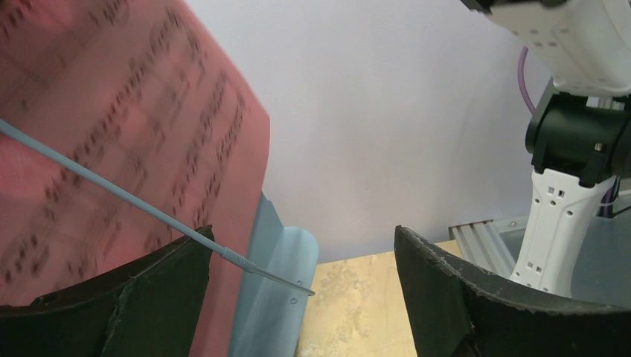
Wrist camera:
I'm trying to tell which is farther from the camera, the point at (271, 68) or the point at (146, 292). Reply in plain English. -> In this photo, of the point at (271, 68) and the point at (146, 292), the more distant one is the point at (271, 68).
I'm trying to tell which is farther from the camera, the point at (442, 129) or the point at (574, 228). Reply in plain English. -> In this photo, of the point at (442, 129) and the point at (574, 228), the more distant one is the point at (442, 129).
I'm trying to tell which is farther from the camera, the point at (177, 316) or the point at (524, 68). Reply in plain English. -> In this photo, of the point at (177, 316) and the point at (524, 68), the more distant one is the point at (524, 68).
